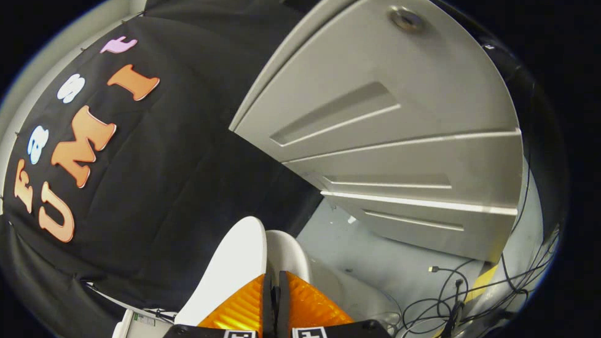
| farthest of the spot at x=120, y=155 and the spot at x=292, y=179 | the spot at x=292, y=179 |
| viewer distance to the spot at x=227, y=83 | 35.2 inches |
| the spot at x=225, y=68 distance from lens | 34.1 inches |
| the spot at x=225, y=102 z-depth | 35.8 inches |
| Distance (the spot at x=227, y=83, the spot at x=120, y=155) | 26.9 inches |
| the spot at x=149, y=238 observed depth | 30.2 inches |
